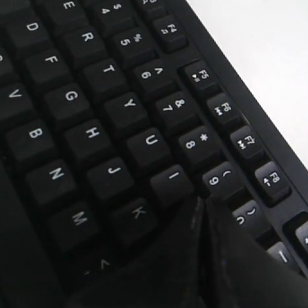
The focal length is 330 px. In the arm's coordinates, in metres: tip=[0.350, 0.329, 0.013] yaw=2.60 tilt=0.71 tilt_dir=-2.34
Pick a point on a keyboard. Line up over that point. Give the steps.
Keyboard: pixel (88, 132)
Going straight down, the gripper lands at: (199, 238)
Gap right in the picture: about -0.046 m
Gap up in the picture: about 0.040 m
Picture right, in the arm's axes = (cos(yaw), sin(yaw)) = (cos(2.60), sin(2.60)) = (-0.857, 0.516)
Picture up, in the arm's axes = (-sin(yaw), cos(yaw)) = (-0.516, -0.857)
Move = gap right * picture right + gap up * picture up = -0.046 * (-0.857, 0.516) + 0.040 * (-0.516, -0.857) = (0.019, -0.058) m
Target = tip + move = (0.350, 0.329) + (0.019, -0.058) = (0.369, 0.271) m
Distance to move = sqrt(0.019^2 + (-0.058)^2) = 0.061 m
Lined up before moving (within 0.02 m)? 0.061 >= 0.02, so no
